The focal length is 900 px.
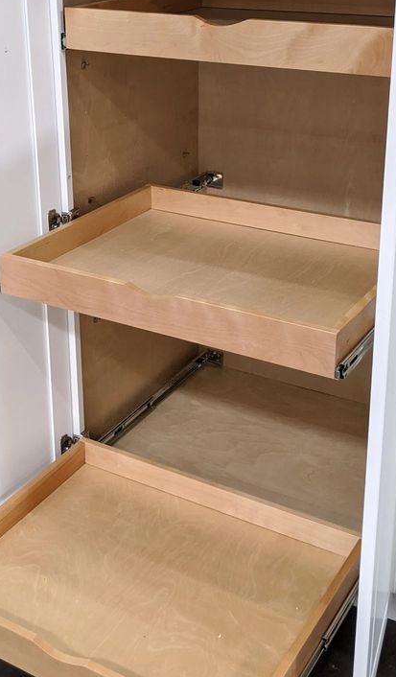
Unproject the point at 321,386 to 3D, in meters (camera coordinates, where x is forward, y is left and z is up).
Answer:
(2.41, -0.32, -0.12)

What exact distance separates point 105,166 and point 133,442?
26.6 inches

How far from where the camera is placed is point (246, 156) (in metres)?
2.26

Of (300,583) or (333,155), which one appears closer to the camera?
(300,583)

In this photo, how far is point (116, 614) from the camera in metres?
1.66

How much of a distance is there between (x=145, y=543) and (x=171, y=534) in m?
0.06

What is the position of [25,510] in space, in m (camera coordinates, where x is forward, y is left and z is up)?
(1.89, 0.36, -0.35)

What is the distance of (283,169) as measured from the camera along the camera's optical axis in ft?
7.25

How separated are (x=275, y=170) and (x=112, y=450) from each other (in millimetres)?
793

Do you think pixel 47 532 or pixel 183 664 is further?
pixel 47 532

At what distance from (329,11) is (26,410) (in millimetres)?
1101

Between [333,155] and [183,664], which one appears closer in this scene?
[183,664]

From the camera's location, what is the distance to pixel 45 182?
1.82 meters

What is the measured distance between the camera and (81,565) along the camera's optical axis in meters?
1.76

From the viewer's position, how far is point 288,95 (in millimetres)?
2127

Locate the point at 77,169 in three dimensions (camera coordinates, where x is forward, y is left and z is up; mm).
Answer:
(1894, 259, 362)

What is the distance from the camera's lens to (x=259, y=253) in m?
1.89

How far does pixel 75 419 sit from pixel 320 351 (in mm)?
822

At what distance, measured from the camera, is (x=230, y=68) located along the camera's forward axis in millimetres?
2195

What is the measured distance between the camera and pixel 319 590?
1.70m

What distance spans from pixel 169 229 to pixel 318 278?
41 centimetres
